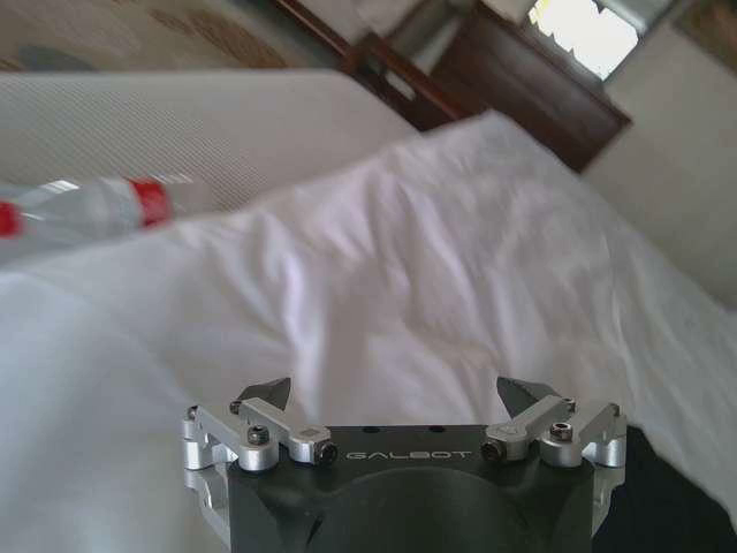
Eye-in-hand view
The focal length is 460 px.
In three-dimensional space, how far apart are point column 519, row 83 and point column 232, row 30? approximately 1.67 m
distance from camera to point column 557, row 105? approximately 2.67 m
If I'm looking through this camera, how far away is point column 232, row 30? approximately 2.48 m
